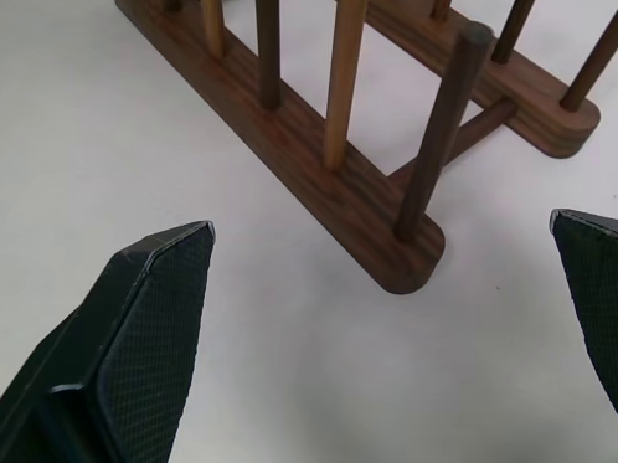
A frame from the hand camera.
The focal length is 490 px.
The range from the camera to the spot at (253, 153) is 20.2 cm.
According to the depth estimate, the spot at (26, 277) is 16.9 cm from the camera.
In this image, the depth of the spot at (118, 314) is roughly 6.7 cm.
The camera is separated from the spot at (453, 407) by 14.8 cm.
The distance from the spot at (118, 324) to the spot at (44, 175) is 15.1 cm.
